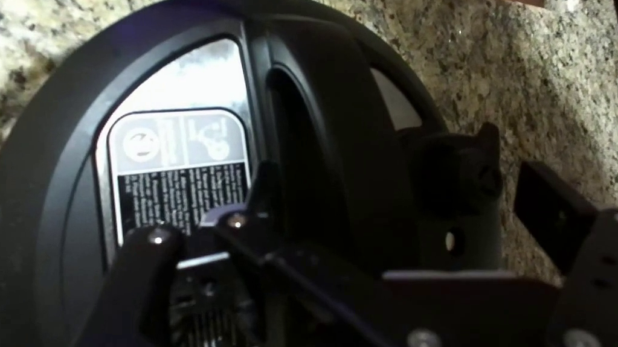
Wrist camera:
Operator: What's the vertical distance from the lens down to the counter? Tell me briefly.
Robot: The camera is at 20.6 cm.
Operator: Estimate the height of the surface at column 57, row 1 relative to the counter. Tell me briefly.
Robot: Its height is 0.0 cm.
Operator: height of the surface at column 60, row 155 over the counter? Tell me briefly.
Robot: It's 4.7 cm up.
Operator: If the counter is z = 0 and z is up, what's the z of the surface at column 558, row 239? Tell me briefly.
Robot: Its height is 12.4 cm.
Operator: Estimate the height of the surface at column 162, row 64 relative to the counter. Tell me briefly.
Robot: Its height is 5.0 cm.
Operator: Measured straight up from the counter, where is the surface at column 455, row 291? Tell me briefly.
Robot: It's 13.9 cm up.
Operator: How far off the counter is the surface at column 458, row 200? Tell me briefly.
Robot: It's 7.9 cm up.
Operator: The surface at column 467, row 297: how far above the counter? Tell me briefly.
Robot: It's 14.1 cm up.
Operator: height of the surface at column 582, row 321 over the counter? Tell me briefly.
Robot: Its height is 16.1 cm.
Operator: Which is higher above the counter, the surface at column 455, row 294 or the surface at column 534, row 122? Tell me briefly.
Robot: The surface at column 455, row 294 is higher.
